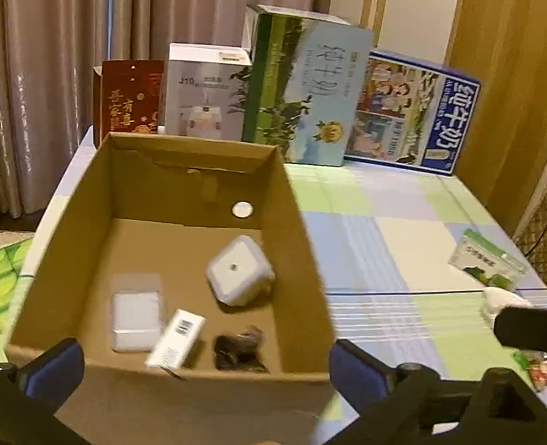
(1) Are the camera and pixel x=139, y=275 less than 90 cm apart? Write 1 for yes and 0 for no.
Solution: 1
(2) I'd like the distance from the camera to the green packet at pixel x=486, y=261. In cm, please. Answer in a sentence.
Solution: The distance from the camera to the green packet at pixel x=486, y=261 is 56.0 cm.
(3) Depth to the open cardboard box at pixel x=296, y=247, please. In cm, please. Answer in a sentence.
Solution: The camera's distance to the open cardboard box at pixel x=296, y=247 comes out to 39.0 cm.
(4) How much farther into the scene does pixel x=320, y=138 lie than pixel x=218, y=237? In cm, please. Answer in a sentence.
Solution: Subtracting the depth of pixel x=218, y=237 from that of pixel x=320, y=138 gives 21.0 cm.
(5) please estimate depth for the small white barcode box at pixel x=177, y=338
In cm, please. Answer in a sentence.
Solution: The camera's distance to the small white barcode box at pixel x=177, y=338 comes out to 35.0 cm.
